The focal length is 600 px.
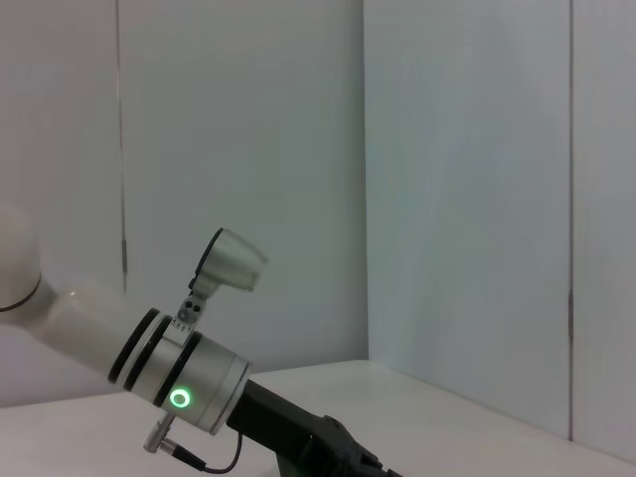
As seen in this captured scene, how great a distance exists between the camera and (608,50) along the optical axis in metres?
0.528

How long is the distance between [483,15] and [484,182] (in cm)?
18.1

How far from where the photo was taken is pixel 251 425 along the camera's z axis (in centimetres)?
38.4

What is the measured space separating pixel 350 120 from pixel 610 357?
0.495 metres

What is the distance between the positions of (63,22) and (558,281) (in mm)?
611

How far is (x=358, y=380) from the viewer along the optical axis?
0.806 m

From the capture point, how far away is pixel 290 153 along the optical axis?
0.844 meters

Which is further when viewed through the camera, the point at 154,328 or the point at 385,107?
the point at 385,107

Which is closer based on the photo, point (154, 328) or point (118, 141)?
point (154, 328)

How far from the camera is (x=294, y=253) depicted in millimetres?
866

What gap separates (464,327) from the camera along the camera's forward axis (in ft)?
2.331

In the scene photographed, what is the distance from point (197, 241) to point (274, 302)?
145mm

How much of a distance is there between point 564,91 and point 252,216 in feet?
1.407

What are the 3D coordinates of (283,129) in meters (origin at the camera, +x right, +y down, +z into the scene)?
(-0.057, -0.153, 0.835)

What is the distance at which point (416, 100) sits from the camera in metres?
0.769

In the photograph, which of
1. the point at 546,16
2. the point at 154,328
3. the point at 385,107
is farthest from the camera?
the point at 385,107

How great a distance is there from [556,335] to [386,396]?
23.4cm

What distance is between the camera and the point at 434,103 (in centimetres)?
73.8

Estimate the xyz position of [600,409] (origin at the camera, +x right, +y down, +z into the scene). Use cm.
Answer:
(25.0, 15.4, 55.1)

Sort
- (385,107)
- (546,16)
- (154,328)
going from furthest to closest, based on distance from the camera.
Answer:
(385,107) > (546,16) > (154,328)

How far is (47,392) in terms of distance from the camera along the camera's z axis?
0.724 metres

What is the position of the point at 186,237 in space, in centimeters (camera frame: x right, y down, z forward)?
(-18.1, -0.4, 78.5)
